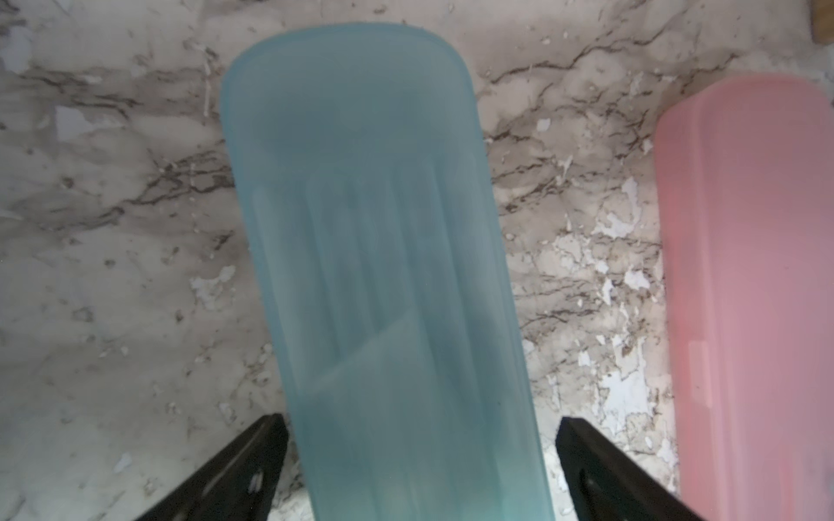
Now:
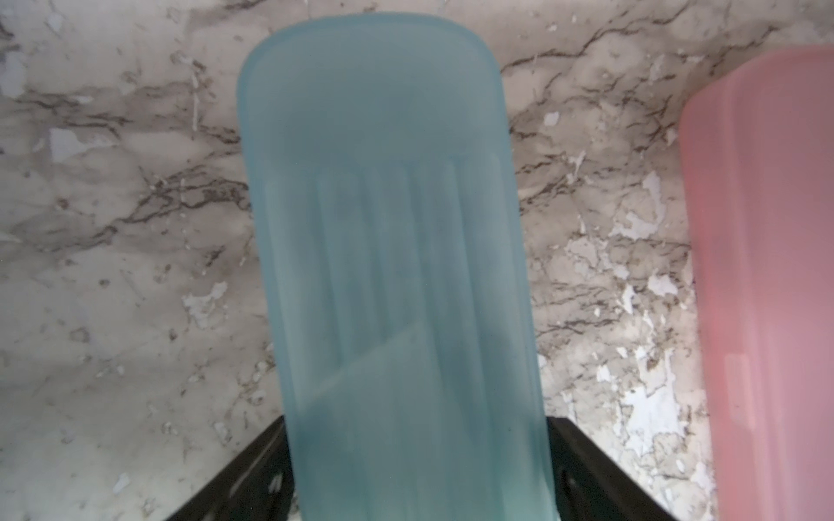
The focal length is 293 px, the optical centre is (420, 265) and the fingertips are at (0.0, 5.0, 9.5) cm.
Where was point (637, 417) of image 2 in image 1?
[612, 398]
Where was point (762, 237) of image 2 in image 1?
[721, 240]
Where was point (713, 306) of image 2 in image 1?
[679, 300]
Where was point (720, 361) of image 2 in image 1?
[684, 347]
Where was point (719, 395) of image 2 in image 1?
[683, 378]
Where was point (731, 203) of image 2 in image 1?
[696, 209]
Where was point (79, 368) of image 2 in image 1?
[82, 348]
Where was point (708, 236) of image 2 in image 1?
[676, 237]
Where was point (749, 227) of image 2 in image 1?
[708, 229]
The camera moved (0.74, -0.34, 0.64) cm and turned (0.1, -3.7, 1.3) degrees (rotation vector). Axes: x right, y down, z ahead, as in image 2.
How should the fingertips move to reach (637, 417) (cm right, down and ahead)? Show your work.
In image 1: (612, 398)
Lens distortion: small
With the camera's turn undone = (612, 398) rotated by (-0.1, 3.7, -1.3) degrees = (644, 400)
Shift in y = 400 - 417 = -17 px
Pixels from centre = 400 - 265 = 135 px
Depth = (focal length × move down - pixels from centre × move ahead) / shift = (293 × (-0.34) - 135 × 0.64) / (-17) = (-99.62 - 86.4) / (-17) = -186.02 / (-17) = 10.9 cm
Right of the camera ≈ 8.1 cm
Down from the camera ≈ 5.3 cm
Offset = (right, down, depth) - fingertips = (8.1, 5.3, 10.9) - (0.0, 5.0, 9.5) = (8.1, 0.3, 1.4) cm
Between the fingers? no
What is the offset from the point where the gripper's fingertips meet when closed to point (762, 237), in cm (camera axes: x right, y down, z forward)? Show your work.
In image 1: (721, 240)
Lens distortion: small
With the camera's turn undone = (721, 240) rotated by (-0.1, 3.7, -1.3) degrees = (762, 231)
Shift in y = 231 - 237 = -6 px, too small to triangulate
Depth ≈ 9.6 cm
Right of the camera = (x - centre x) × depth / focal length = (762 - 420) × 9.6 / 293 = 11.2 cm
Down from the camera = (y - centre y) × depth / focal length = (237 - 265) × 9.6 / 293 = -0.9 cm
Offset = (right, down, depth) - fingertips = (11.2, -0.9, 9.6) - (0.0, 5.0, 9.5) = (11.2, -5.9, 0.1) cm
Between the fingers? no
